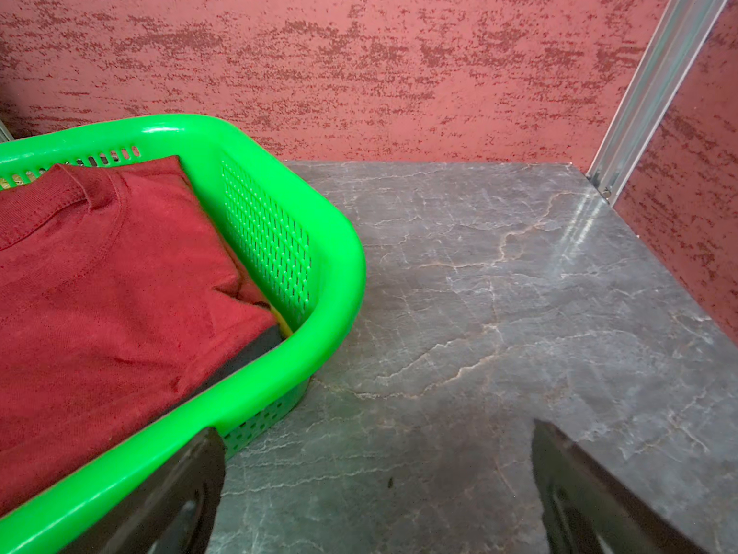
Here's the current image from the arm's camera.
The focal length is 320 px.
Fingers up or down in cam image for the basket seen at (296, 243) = up
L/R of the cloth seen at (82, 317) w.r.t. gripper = left
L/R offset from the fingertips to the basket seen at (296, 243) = left by 45 millimeters
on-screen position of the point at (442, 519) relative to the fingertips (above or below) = below
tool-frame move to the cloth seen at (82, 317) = left by 169 millimeters; down by 22 millimeters; forward by 90 millimeters
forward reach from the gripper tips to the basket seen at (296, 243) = 110 millimeters
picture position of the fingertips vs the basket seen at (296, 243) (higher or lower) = lower
